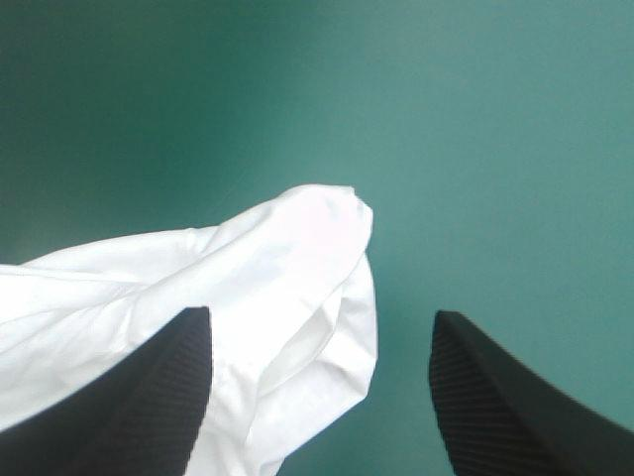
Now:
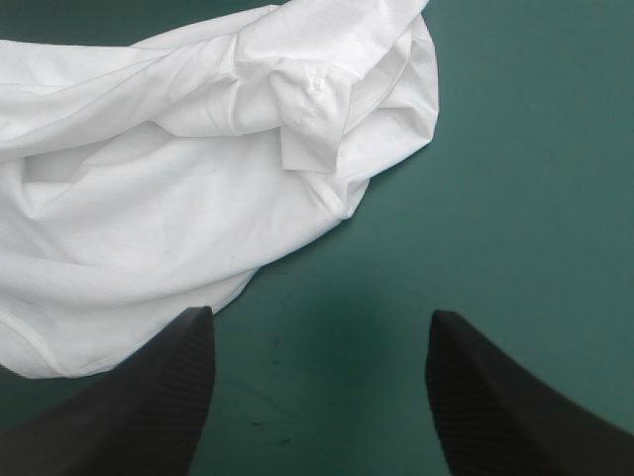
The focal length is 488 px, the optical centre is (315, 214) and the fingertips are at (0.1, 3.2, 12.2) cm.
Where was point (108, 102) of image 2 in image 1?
out of view
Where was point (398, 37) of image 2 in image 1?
[325, 299]
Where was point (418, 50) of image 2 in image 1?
[351, 303]
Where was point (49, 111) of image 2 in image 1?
out of view
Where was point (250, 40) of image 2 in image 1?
[146, 315]
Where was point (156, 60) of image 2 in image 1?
[37, 330]
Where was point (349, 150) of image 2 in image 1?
[270, 409]
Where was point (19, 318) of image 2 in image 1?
out of view
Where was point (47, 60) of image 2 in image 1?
out of view
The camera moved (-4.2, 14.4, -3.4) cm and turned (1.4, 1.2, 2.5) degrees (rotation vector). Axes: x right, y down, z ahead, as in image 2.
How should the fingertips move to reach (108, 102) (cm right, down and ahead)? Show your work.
Same point in image 1: out of view, so can't triangulate
Depth ≈ 26.6 cm
Right of the camera = (x - centre x) × depth / focal length = (108 - 315) × 26.6 / 488 = -11.3 cm
Down from the camera = (y - centre y) × depth / focal length = (102 - 214) × 26.6 / 488 = -6.1 cm
Offset = (right, down, depth) - fingertips = (-11.3, -6.1, 26.6) - (0.1, 3.2, 12.2) = (-11.4, -9.3, 14.4) cm
If I closed now, would that point be between the fingertips? no
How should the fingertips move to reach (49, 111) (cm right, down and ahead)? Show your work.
Same point in image 1: out of view, so can't triangulate
Depth ≈ 27.5 cm
Right of the camera ≈ -14.8 cm
Down from the camera ≈ -5.8 cm
Offset = (right, down, depth) - fingertips = (-14.8, -5.8, 27.5) - (0.1, 3.2, 12.2) = (-14.9, -9.0, 15.3) cm
If I closed now, would that point be between the fingertips? no
